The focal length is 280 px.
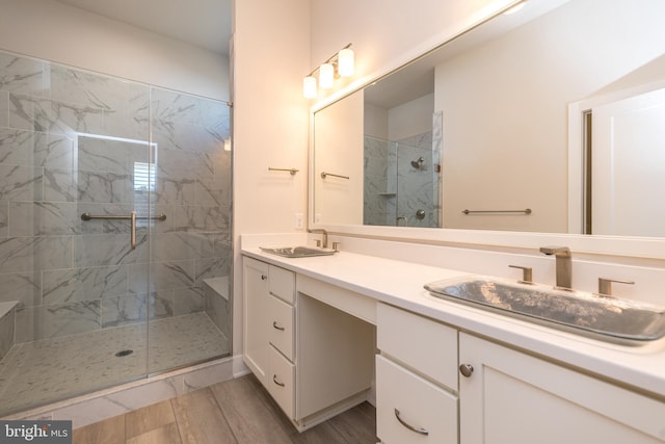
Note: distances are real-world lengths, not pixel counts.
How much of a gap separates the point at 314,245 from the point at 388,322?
137cm

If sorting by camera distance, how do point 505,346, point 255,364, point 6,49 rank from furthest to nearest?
1. point 6,49
2. point 255,364
3. point 505,346

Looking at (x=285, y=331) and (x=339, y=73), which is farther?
(x=339, y=73)

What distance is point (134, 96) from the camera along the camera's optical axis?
2.17m

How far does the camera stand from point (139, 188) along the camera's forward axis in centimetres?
228

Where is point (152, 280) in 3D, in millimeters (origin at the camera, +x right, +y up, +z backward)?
(-1535, -496, -2420)

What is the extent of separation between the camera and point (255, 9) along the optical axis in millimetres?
2016

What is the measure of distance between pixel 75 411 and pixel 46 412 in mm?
114

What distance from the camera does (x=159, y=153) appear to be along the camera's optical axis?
2.34 metres

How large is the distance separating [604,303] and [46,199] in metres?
3.22

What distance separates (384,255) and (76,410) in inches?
69.5

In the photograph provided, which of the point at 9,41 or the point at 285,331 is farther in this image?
the point at 9,41

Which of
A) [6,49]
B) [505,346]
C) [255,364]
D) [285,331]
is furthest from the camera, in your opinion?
[6,49]

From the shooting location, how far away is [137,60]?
8.43 ft

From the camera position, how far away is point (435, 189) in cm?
139

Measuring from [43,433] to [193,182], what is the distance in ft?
5.98

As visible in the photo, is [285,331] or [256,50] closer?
[285,331]

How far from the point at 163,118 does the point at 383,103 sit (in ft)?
5.74

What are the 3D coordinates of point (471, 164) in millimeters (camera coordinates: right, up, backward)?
(615, 254, -1261)

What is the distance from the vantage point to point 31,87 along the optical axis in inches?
80.4

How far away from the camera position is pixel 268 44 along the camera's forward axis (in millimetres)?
2078

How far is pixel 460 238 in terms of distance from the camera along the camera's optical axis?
4.09 ft

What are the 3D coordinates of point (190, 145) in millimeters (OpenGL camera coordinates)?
(-1251, 678, -2506)
